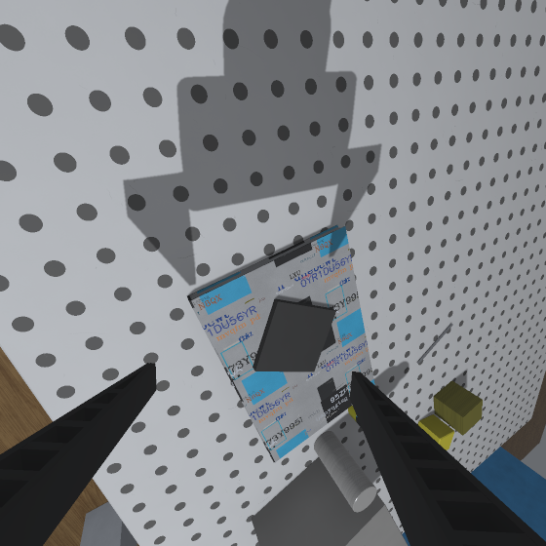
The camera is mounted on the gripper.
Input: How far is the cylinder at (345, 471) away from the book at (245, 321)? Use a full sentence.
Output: The distance from the cylinder at (345, 471) to the book at (245, 321) is 22 cm.
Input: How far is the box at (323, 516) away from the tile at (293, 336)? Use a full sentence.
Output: The distance from the box at (323, 516) to the tile at (293, 336) is 23 cm.
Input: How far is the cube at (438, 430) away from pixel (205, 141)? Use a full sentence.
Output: The distance from the cube at (438, 430) to pixel (205, 141) is 53 cm.
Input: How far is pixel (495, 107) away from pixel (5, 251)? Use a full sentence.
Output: The distance from pixel (495, 107) to pixel (5, 251) is 48 cm.
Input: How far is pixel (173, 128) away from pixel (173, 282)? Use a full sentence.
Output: The distance from pixel (173, 128) to pixel (173, 282) is 11 cm.
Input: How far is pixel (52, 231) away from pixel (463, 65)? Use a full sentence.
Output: The distance from pixel (52, 231) to pixel (463, 65) is 40 cm.
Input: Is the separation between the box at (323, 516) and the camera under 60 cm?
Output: Yes
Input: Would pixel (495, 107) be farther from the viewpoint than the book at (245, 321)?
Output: Yes
